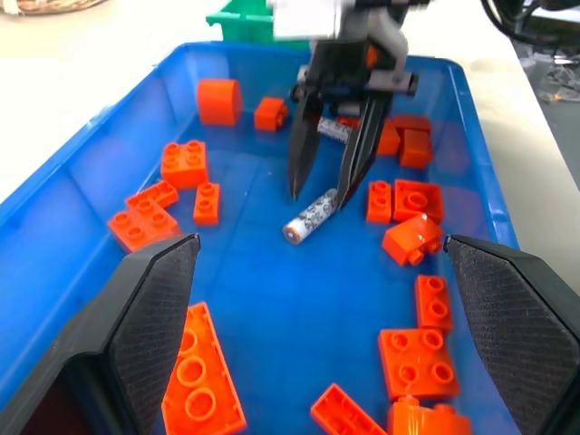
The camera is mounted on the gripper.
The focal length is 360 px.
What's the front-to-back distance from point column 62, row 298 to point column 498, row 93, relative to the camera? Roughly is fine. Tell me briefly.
By about 18 centimetres.

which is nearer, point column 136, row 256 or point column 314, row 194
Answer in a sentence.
It looks like point column 136, row 256 is nearer.

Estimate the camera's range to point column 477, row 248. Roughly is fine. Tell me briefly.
Close to 9 centimetres.

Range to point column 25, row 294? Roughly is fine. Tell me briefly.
Estimated at 17 centimetres.

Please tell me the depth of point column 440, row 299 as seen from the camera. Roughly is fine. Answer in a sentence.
That's 18 centimetres.

